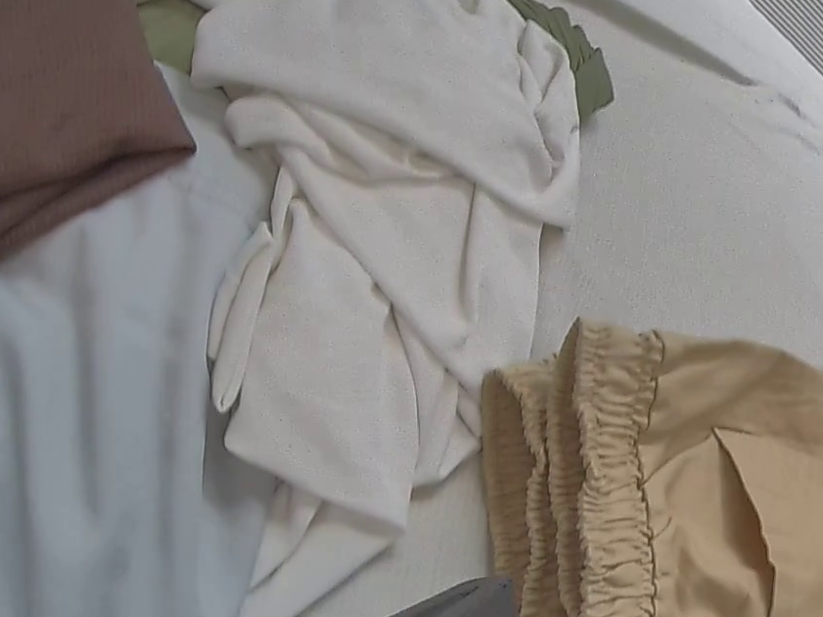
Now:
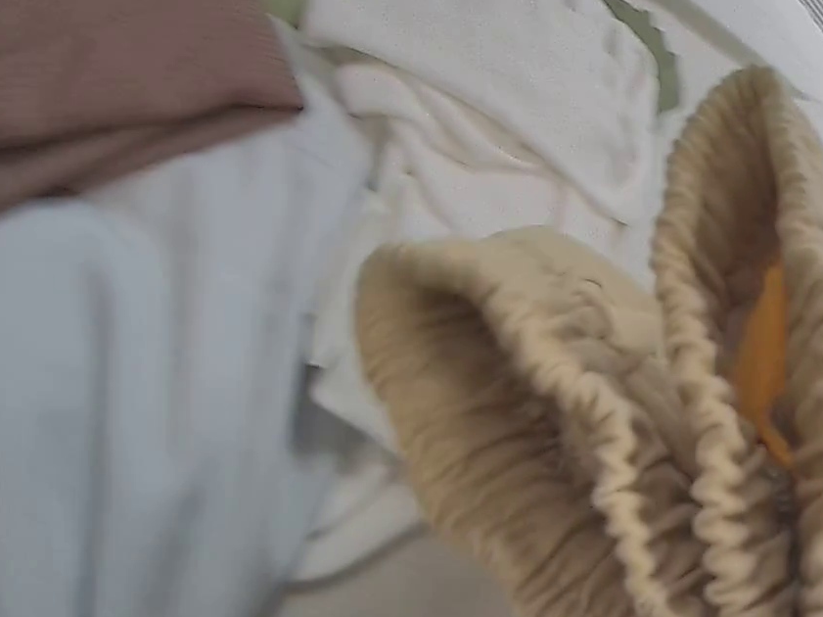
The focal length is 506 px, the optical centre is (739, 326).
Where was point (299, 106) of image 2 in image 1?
[189, 147]
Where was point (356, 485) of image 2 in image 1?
[287, 534]
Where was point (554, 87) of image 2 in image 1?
[454, 92]
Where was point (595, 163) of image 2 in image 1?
[508, 165]
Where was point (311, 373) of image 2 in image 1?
[221, 419]
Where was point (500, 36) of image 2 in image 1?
[393, 49]
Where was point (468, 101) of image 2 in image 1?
[359, 117]
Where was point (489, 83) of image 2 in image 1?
[382, 97]
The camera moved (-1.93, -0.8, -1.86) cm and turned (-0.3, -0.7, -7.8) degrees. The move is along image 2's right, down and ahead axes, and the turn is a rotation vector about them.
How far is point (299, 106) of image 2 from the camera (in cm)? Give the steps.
In image 1: (189, 147)
Lens distortion: too large to triangulate
Depth ≈ 11.5 cm
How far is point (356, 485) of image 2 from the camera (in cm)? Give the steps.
In image 1: (287, 534)
Lens distortion: too large to triangulate
Depth ≈ 12.4 cm
